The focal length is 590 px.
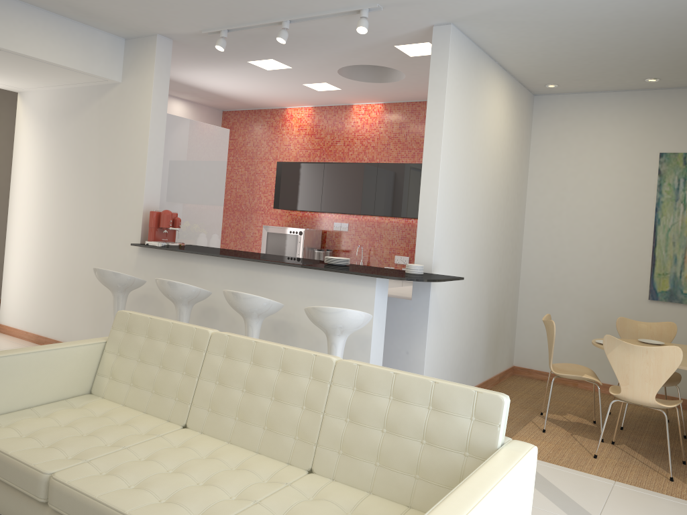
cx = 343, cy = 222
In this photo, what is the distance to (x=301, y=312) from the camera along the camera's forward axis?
4550 mm

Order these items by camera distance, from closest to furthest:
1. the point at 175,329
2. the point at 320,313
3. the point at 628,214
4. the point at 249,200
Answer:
the point at 175,329 → the point at 320,313 → the point at 628,214 → the point at 249,200

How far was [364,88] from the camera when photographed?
7117 mm

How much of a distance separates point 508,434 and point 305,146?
5.05 metres

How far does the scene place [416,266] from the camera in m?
4.51

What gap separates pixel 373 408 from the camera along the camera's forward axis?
254cm

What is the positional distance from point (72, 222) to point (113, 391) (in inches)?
132

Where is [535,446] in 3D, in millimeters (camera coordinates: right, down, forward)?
(739, 867, 2292)

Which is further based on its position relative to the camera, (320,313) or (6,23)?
(6,23)

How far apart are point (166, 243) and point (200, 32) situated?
196 centimetres

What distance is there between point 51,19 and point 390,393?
15.1ft

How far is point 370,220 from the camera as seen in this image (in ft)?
25.8

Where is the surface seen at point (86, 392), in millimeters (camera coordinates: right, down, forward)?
(-1475, 979, 3414)

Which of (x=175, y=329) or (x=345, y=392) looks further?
(x=175, y=329)

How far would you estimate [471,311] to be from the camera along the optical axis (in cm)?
547

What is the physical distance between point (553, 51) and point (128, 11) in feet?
12.0

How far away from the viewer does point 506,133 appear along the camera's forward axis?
19.7 feet

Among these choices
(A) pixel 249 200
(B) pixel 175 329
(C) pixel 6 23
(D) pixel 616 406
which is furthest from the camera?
(A) pixel 249 200

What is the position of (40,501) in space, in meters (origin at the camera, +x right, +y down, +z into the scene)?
(-1.23, 1.13, 2.40)

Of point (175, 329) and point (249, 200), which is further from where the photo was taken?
point (249, 200)

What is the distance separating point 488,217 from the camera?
5714 mm

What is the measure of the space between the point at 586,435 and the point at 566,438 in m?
0.23

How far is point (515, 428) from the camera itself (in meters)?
4.85
